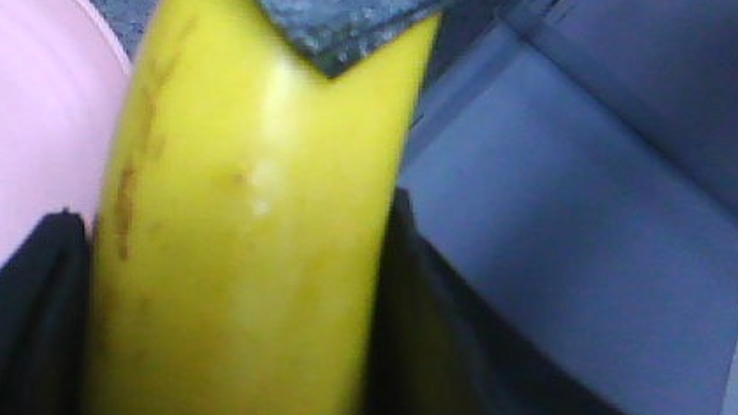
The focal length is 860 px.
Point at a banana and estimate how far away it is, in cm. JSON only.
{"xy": [248, 190], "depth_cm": 10.4}
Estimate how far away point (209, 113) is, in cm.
10.6
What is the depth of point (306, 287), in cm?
10.5
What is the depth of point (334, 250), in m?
0.107
